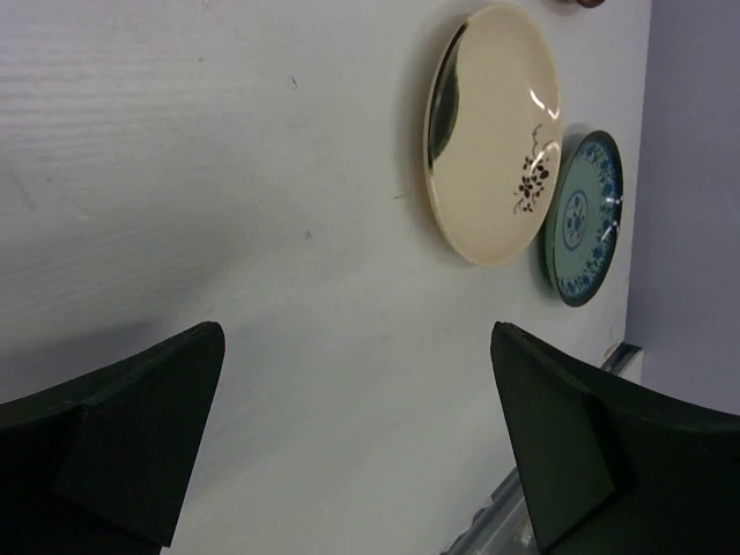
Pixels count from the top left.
### Is a leftward sweep from the image centre the one that risks meeting the cream plate at (494, 121)?
A: no
B: yes
A: no

### If a crop mistakenly cut the part of the cream plate at (494, 121) out of the photo, which half was removed, right or left?
A: right
B: left
A: right

